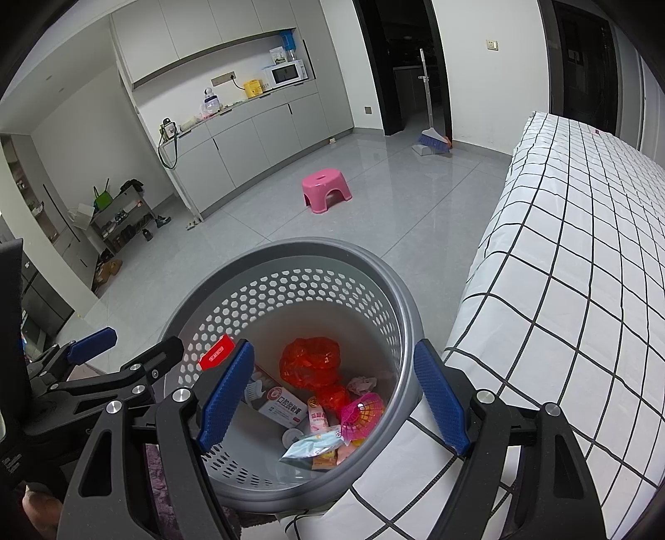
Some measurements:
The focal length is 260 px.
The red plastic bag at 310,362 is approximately 8.6 cm in width.
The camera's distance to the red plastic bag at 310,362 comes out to 33.8 cm.
